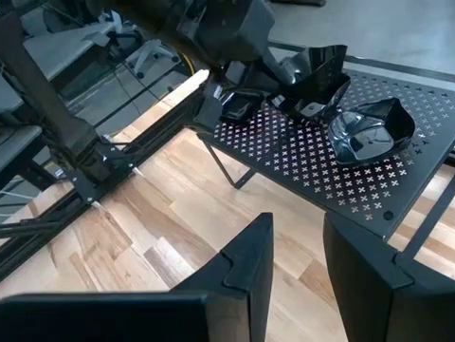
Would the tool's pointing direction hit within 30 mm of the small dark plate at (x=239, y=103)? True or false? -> false
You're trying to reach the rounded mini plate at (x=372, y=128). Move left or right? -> right
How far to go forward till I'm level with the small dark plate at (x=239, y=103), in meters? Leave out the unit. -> 0.362
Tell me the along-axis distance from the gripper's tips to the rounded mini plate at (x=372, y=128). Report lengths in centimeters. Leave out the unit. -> 22.6
